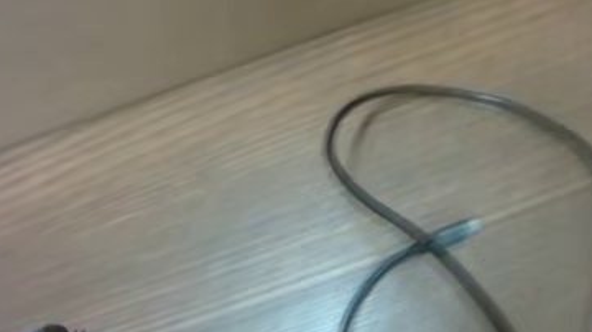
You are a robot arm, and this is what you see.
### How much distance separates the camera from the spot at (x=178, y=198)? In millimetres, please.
364

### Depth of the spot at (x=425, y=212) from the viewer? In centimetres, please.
33.1

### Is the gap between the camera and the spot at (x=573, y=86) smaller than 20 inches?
yes

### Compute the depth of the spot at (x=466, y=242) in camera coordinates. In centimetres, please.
32.0

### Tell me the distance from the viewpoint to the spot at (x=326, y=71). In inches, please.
15.0

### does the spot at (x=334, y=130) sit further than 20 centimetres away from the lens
yes

